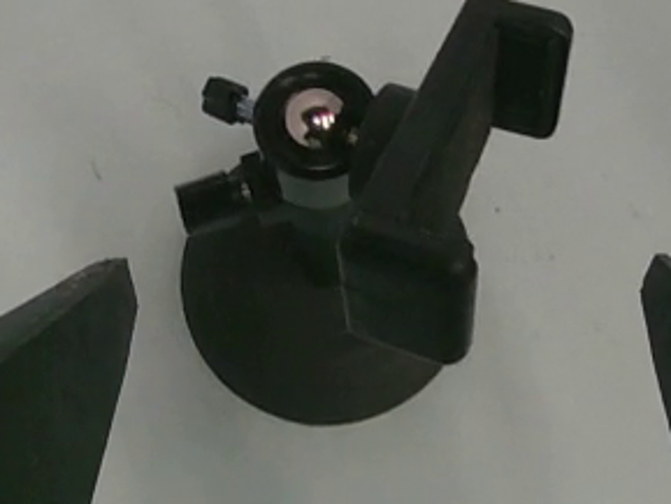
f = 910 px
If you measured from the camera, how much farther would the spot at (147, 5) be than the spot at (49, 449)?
The gap is 0.270 m.
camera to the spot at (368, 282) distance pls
Roughly 0.165 m from the viewpoint.
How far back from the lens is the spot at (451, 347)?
About 0.171 m from the camera.
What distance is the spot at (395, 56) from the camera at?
Estimated at 0.382 m.
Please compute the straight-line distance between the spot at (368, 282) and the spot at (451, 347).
Best guess: 0.021 m.
